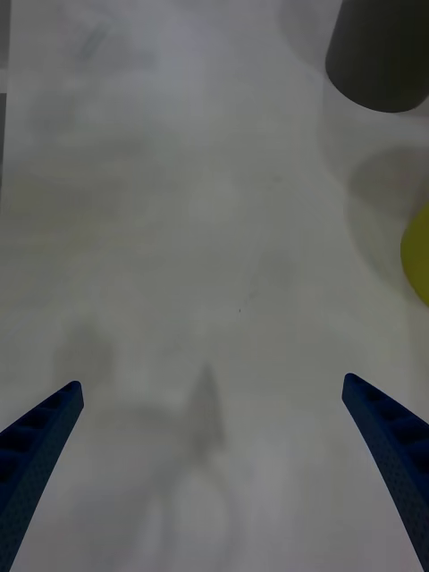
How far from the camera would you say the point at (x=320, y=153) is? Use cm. roughly 43.5 centimeters
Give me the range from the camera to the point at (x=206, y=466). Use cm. roughly 29.4 centimeters
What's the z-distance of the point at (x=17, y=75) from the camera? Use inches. roughly 16.7 inches
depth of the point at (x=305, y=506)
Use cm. roughly 29.4 centimeters
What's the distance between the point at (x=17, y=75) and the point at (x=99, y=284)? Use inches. roughly 11.9 inches
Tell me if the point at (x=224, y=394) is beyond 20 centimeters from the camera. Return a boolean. true
